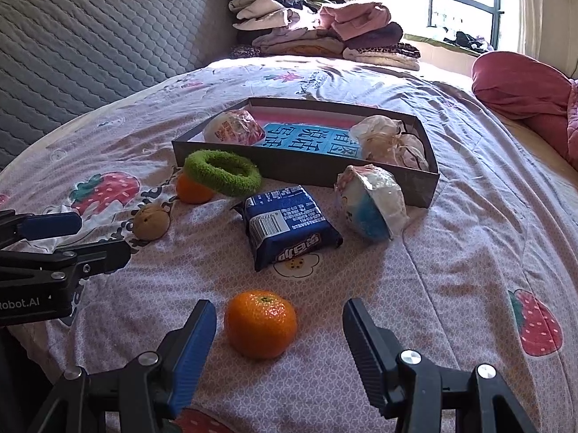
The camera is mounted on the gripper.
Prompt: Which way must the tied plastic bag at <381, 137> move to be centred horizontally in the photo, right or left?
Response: left

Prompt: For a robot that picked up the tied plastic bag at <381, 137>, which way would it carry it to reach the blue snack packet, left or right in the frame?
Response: left

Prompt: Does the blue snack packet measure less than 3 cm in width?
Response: no

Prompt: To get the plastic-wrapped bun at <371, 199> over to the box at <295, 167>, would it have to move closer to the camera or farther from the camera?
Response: farther

